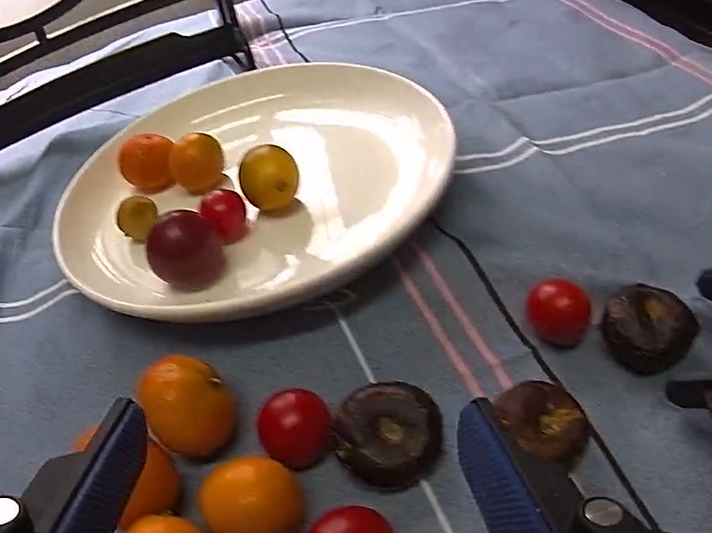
Judging by the image, how wide do you think the dark fruit located at x=386, y=427 is?
4.0 cm.

Based on this photo, what's the distance between the large orange mandarin located at x=187, y=404 and the dark fruit located at x=386, y=427?
7.7 cm.

Camera distance of the dark fruit located at x=386, y=427?
18.9 cm.

